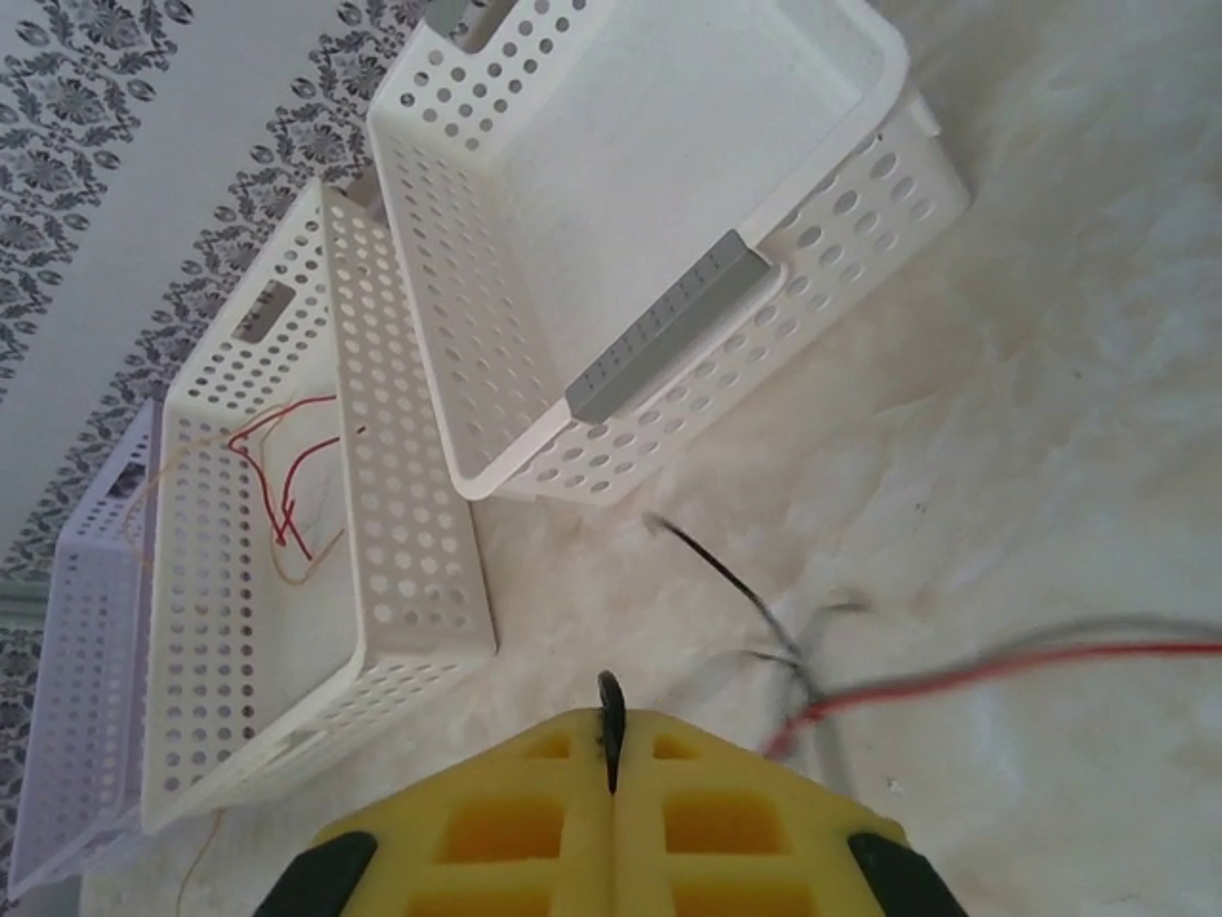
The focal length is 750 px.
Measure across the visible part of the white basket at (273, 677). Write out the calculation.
True size ~ 35.3 cm
Edge pixels: (315, 772), (347, 202)
Apparent size = sqrt((347 - 315)**2 + (772 - 202)**2) = 571 px
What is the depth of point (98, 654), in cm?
71.8
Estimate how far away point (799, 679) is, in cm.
26.6
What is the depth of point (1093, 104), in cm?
24.2
